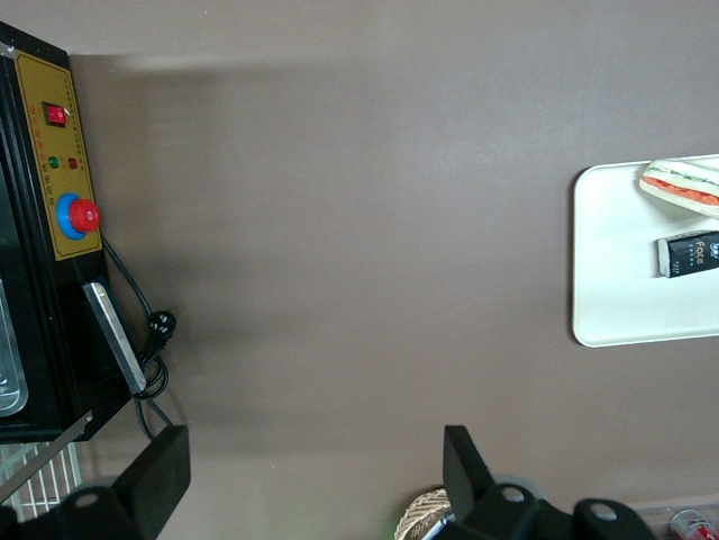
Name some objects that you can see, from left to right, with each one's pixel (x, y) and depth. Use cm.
white wire rack: [35, 478], 63.8 cm
white tray: [620, 295], 62.0 cm
sandwich: [694, 187], 53.7 cm
black small box: [695, 251], 57.1 cm

